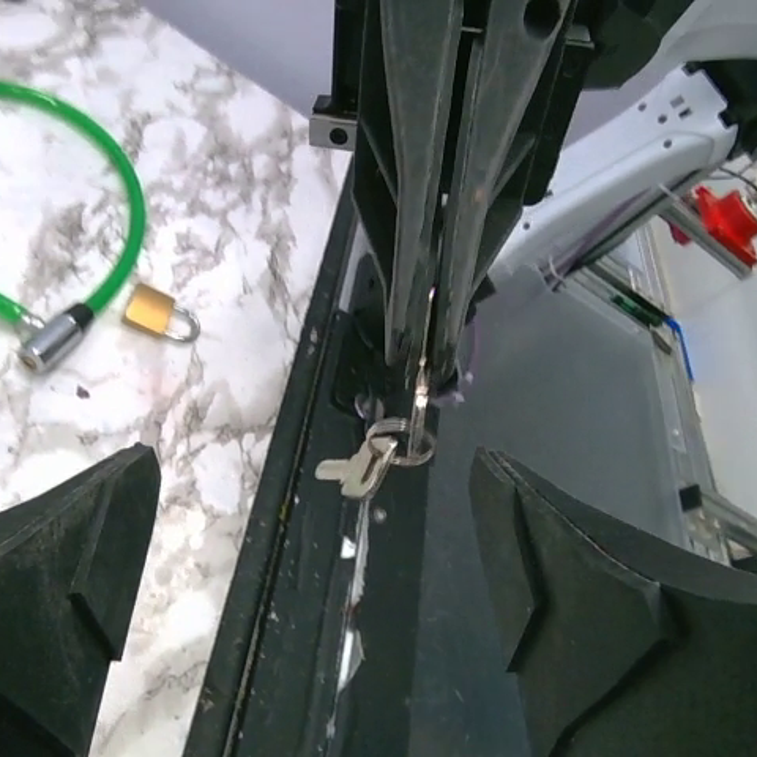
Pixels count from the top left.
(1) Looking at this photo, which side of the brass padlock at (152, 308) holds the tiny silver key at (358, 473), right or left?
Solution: right
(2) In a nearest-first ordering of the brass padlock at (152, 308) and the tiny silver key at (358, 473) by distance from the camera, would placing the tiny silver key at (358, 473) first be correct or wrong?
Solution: correct
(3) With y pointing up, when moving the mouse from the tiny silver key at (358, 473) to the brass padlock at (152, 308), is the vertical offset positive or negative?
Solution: positive
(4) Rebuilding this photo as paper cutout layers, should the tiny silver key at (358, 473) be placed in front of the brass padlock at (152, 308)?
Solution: yes
